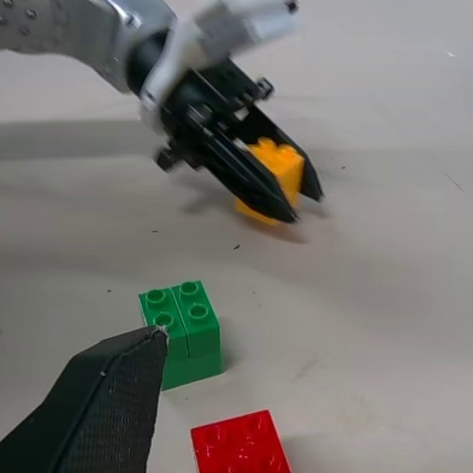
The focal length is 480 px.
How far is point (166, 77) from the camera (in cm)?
26.0
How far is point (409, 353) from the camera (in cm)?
24.5
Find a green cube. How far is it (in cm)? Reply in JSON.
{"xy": [185, 332], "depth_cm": 20.2}
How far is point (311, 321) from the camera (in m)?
0.26
